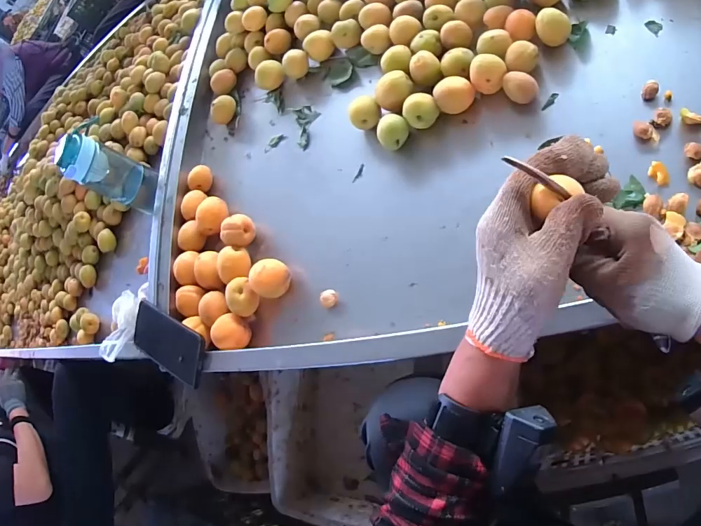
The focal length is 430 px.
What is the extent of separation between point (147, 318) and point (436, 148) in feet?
1.642

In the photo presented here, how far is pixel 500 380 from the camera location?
10.92 inches

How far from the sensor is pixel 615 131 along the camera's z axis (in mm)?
398

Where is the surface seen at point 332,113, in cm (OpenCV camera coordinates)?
(-3.4, -21.4, 60.7)

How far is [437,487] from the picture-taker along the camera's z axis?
0.932 ft

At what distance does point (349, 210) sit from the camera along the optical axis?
0.553 metres

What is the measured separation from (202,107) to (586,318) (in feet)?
2.420

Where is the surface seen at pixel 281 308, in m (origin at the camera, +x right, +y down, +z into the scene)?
(-0.095, 0.061, 0.582)

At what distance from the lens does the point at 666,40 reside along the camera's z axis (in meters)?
0.380

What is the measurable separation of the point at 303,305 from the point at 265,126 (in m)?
0.308

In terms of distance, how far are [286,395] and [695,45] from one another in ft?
3.204

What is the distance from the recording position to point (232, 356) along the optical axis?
0.544 metres

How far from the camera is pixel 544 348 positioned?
653mm

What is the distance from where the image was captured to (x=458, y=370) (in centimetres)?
29.0

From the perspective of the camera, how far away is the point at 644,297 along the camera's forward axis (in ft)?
0.726

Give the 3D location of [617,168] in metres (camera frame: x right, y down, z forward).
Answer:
(0.280, -0.099, 0.388)

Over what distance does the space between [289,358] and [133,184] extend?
0.456 metres

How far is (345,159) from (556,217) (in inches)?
15.15
